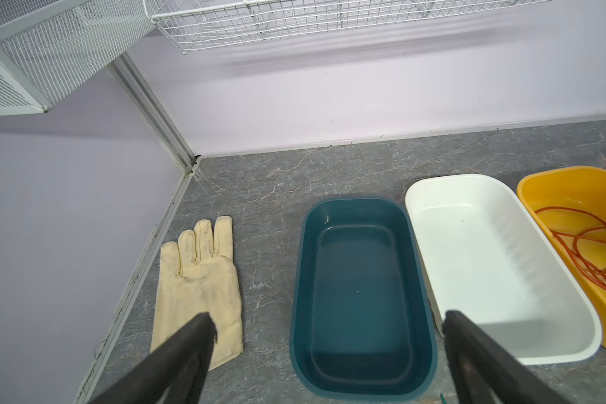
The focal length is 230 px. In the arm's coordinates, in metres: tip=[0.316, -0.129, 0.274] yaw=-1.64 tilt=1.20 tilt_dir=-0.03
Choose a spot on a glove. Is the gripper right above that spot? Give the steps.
Glove: pixel (197, 285)
Spot straight below the gripper: (340, 385)
Gap right in the picture ≈ -0.232 m
Gap up in the picture ≈ 0.130 m
Picture right, in the arm's axes = (cos(yaw), sin(yaw)) = (cos(-1.64), sin(-1.64)) = (-0.069, -0.998)
Picture up, in the arm's axes = (-sin(yaw), cos(yaw)) = (0.998, -0.069)
Move = gap right × picture right + gap up × picture up = -0.232 × (-0.069, -0.998) + 0.130 × (0.998, -0.069) = (0.146, 0.223) m
New position = tip + move = (0.316, -0.129) + (0.146, 0.223) = (0.462, 0.094) m
Distance to move = √(0.146² + 0.223²) = 0.267 m
Lined up (within 0.02 m)? 0.267 ≥ 0.02, so no
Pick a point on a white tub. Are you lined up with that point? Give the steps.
White tub: pixel (498, 274)
Spot straight below the gripper: (340, 385)
Gap right in the picture ≈ 0.240 m
Gap up in the picture ≈ 0.120 m
Picture right, in the arm's axes = (cos(yaw), sin(yaw)) = (cos(-1.64), sin(-1.64)) = (-0.069, -0.998)
Picture up, in the arm's axes = (-sin(yaw), cos(yaw)) = (0.998, -0.069)
Move = gap right × picture right + gap up × picture up = 0.240 × (-0.069, -0.998) + 0.120 × (0.998, -0.069) = (0.103, -0.248) m
New position = tip + move = (0.316, -0.129) + (0.103, -0.248) = (0.419, -0.377) m
Distance to move = √(0.103² + (-0.248)²) = 0.269 m
Lined up (within 0.02 m)? 0.269 ≥ 0.02, so no
